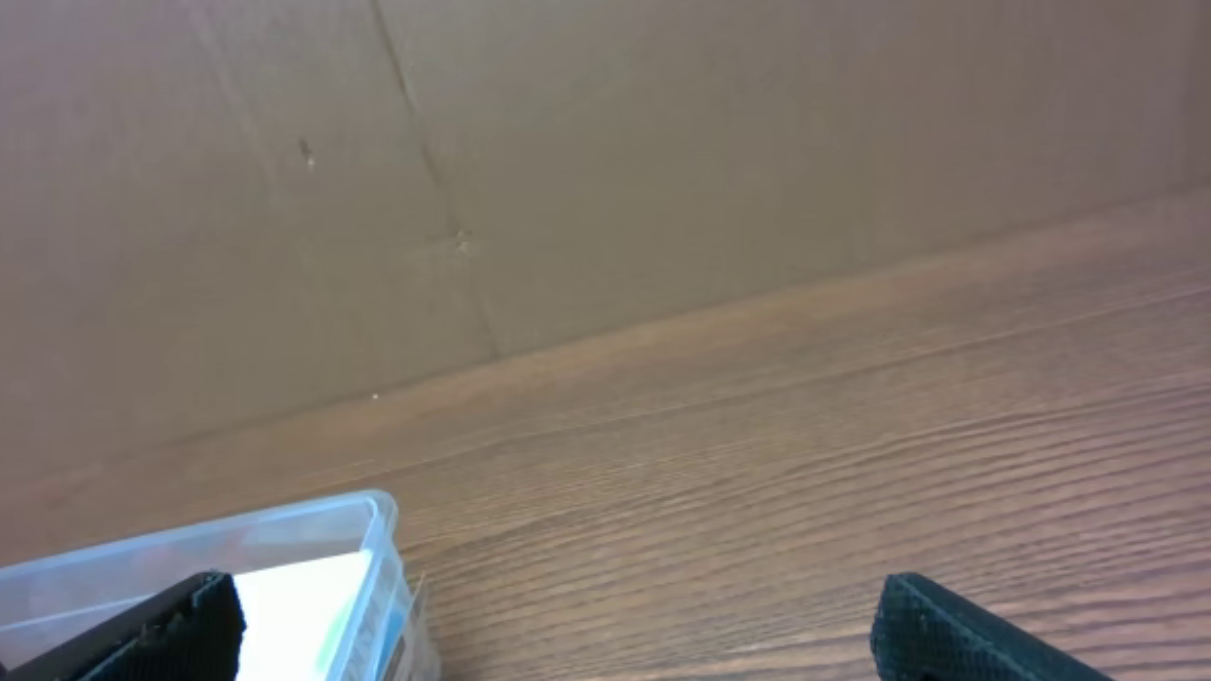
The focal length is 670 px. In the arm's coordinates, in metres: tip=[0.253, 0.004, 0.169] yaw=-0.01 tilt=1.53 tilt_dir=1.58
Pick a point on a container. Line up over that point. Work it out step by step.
Container: at (17, 608)
Where the gripper would land: below the picture
Offset right in the picture ~ -0.310 m
Offset up in the picture ~ 0.169 m
Picture right, in the arm's axes = (cos(yaw), sin(yaw)) = (cos(-0.01), sin(-0.01)) = (1.000, -0.010)
Picture up, in the arm's axes = (-sin(yaw), cos(yaw)) = (0.010, 1.000)
Move = offset right * picture right + offset up * picture up = -0.310 * (1.000, -0.010) + 0.169 * (0.010, 1.000) = (-0.308, 0.172) m
Target = tip + move = (0.253, 0.004) + (-0.308, 0.172) = (-0.055, 0.176) m
Length of the move = sqrt((-0.308)**2 + 0.172**2) = 0.353 m
Lined up before the move (within 0.02 m)? 0.353 >= 0.02, so no
